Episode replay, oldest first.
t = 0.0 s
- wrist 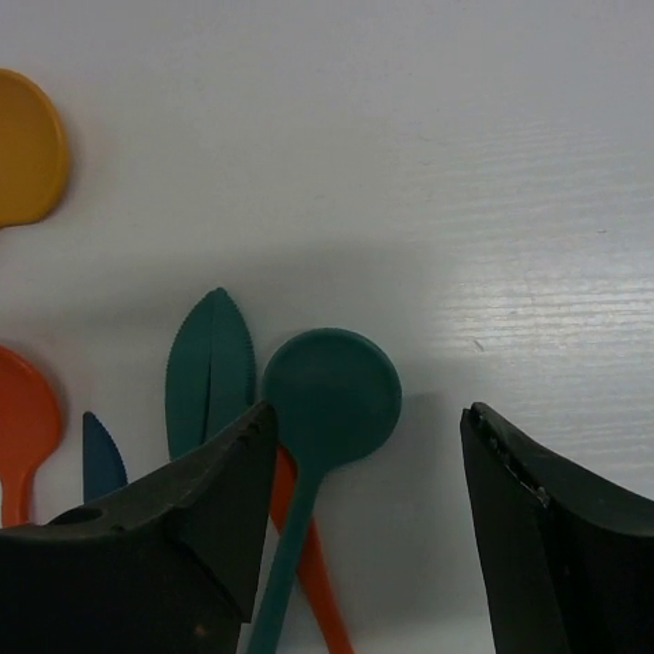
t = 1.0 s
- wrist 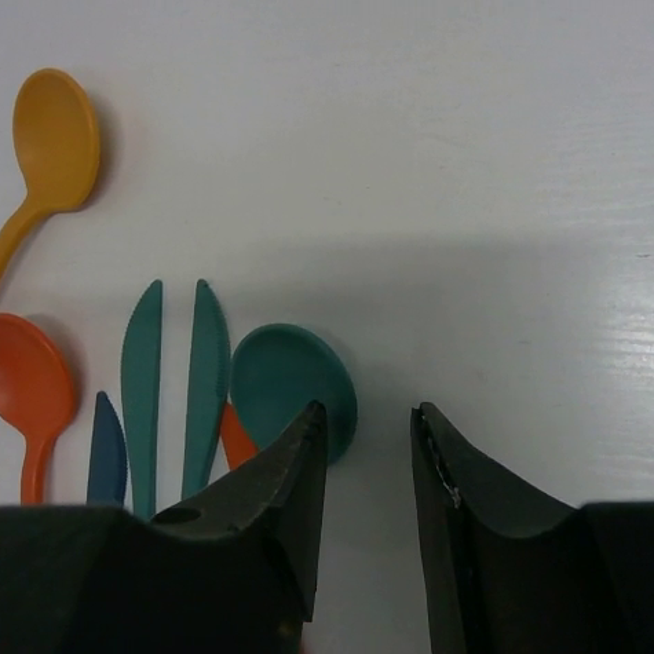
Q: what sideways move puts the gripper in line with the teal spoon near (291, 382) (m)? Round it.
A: About 0.02 m left.
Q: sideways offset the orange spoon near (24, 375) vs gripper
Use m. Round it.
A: Approximately 0.11 m left.
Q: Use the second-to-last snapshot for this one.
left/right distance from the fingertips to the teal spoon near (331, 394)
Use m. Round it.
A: Should be 0.01 m left.
